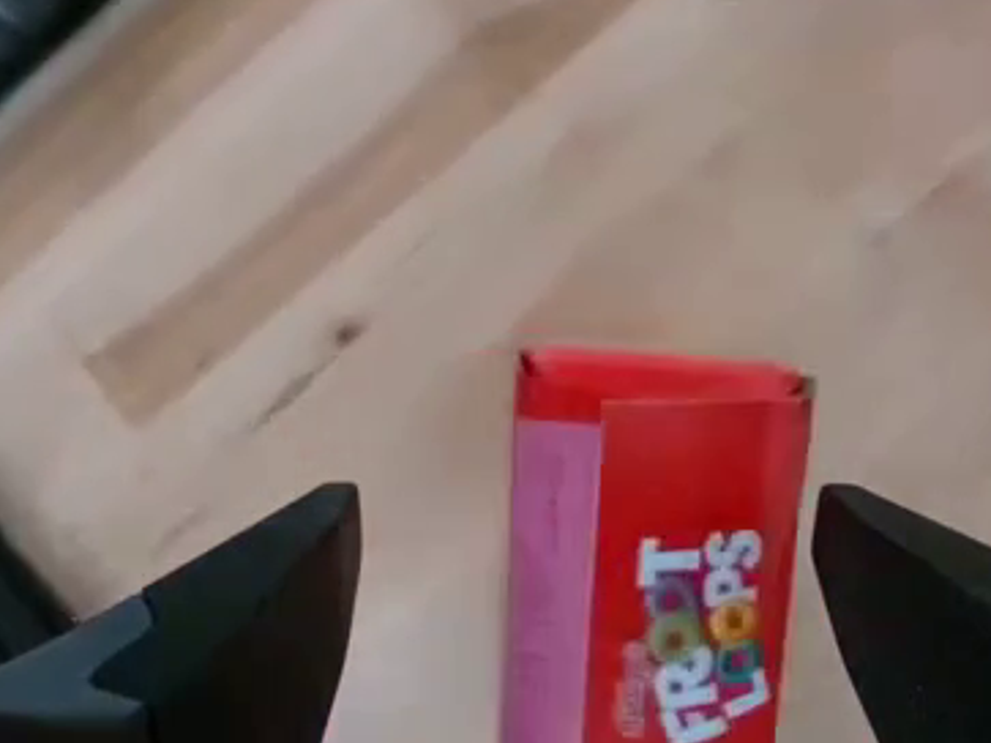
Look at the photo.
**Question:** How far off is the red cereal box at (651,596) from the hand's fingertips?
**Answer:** 1.0cm

